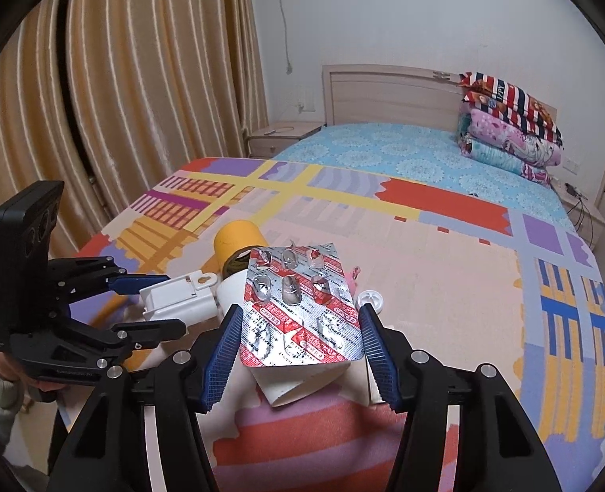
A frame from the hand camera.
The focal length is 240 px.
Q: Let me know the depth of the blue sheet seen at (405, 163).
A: 38.8 inches.
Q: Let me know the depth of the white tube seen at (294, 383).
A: 4.5 inches.
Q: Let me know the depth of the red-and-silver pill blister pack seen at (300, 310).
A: 4.8 inches.
